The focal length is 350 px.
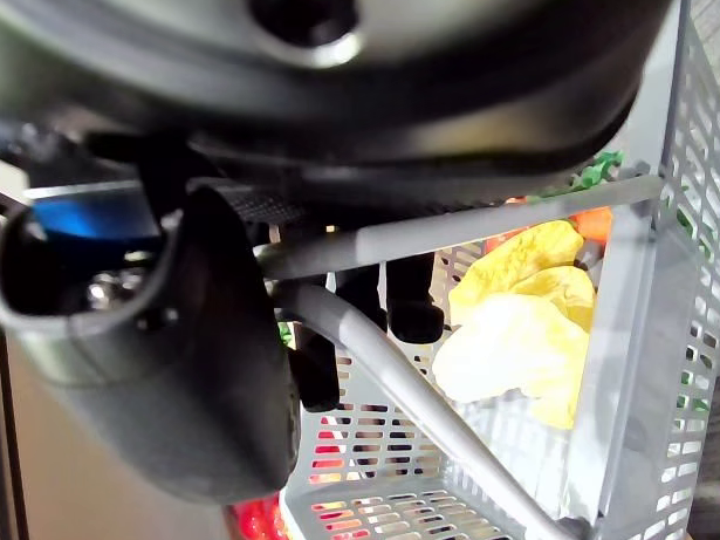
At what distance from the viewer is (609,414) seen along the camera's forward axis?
0.432 ft

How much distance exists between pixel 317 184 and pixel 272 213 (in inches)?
0.69

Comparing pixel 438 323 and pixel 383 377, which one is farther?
pixel 438 323

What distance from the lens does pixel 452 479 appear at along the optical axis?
0.34 metres

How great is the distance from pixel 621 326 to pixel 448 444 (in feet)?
0.32

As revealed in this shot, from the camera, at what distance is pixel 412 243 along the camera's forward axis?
0.08 m

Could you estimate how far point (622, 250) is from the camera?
0.14 m

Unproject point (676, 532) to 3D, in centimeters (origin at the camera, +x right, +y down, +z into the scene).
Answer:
(19.4, 16.1, 20.5)

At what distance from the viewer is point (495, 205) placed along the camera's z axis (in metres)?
0.08

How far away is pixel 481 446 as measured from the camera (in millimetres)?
88

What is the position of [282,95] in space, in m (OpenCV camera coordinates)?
(-0.009, -0.021, 0.043)

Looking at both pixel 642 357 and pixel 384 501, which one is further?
pixel 384 501

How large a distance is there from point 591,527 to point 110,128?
0.18 meters

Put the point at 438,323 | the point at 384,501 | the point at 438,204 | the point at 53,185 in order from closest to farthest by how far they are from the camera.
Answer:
the point at 53,185, the point at 438,204, the point at 438,323, the point at 384,501

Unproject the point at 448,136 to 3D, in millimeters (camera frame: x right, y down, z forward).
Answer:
(13, -19, 50)

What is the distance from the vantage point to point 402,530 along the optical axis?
0.877ft

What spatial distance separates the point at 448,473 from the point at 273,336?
0.35 m

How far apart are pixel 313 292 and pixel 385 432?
0.935 feet

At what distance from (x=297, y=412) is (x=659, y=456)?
17.8 centimetres

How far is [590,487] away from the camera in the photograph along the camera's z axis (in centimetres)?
13.2

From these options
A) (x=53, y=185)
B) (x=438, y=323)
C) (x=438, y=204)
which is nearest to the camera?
(x=53, y=185)

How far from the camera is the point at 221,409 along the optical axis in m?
0.06

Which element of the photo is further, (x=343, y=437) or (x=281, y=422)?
(x=343, y=437)
